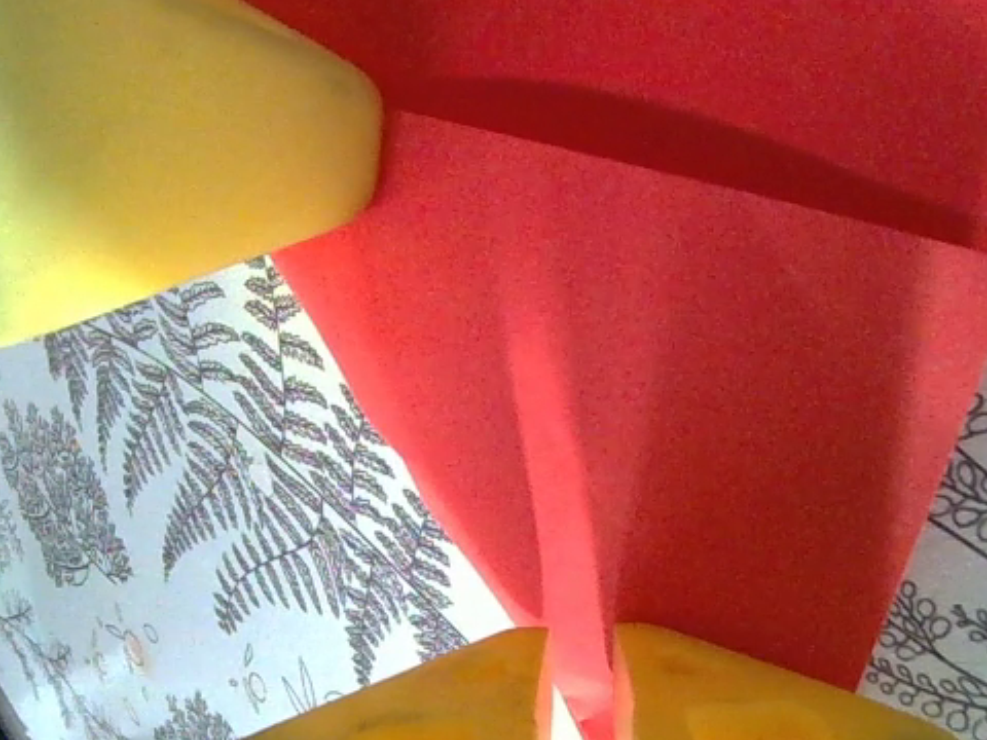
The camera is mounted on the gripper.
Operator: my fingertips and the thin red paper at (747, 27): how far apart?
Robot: approximately 70 millimetres
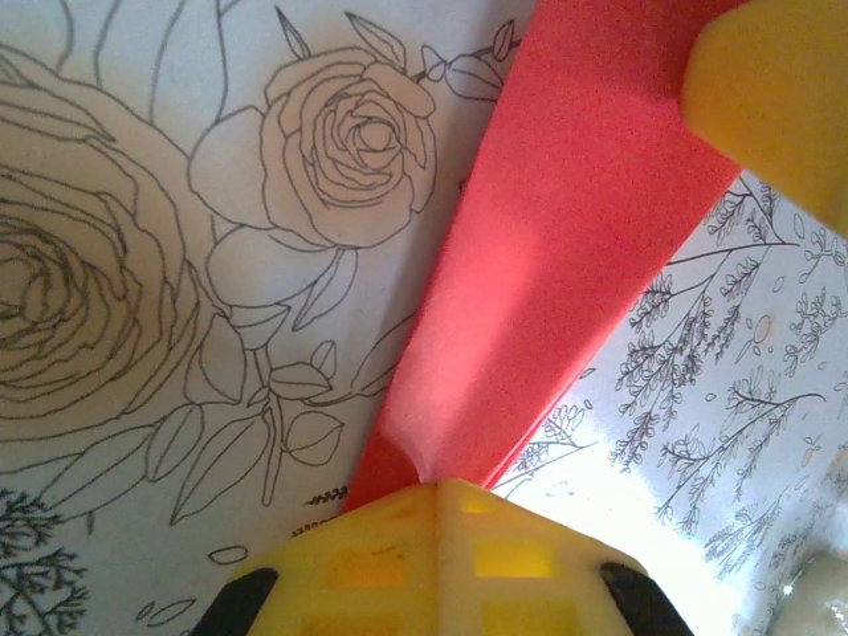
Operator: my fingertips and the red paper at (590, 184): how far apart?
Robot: approximately 63 millimetres
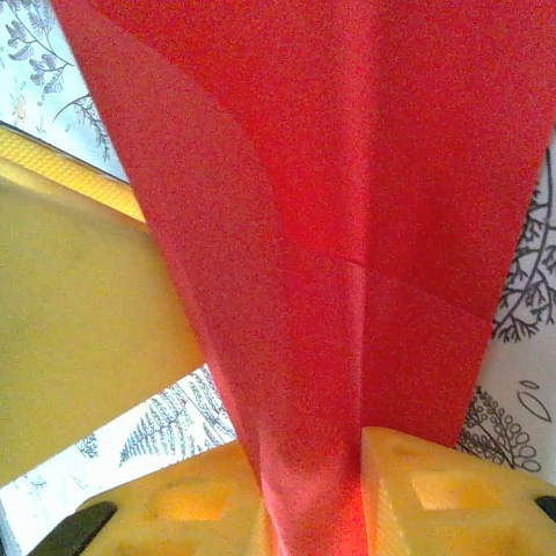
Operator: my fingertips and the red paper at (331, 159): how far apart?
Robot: approximately 59 millimetres
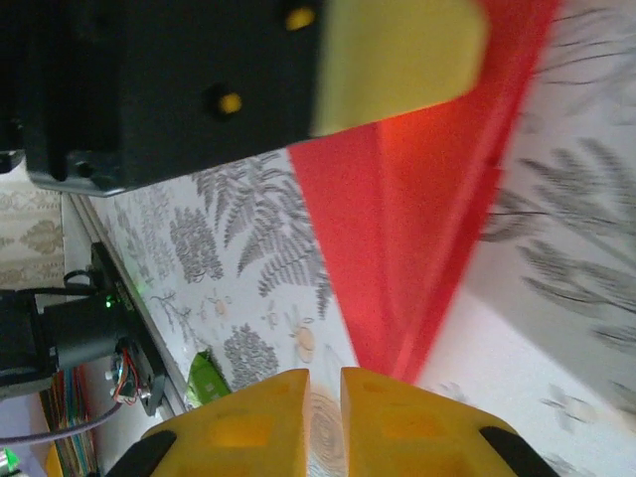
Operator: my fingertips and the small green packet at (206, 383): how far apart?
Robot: approximately 176 millimetres
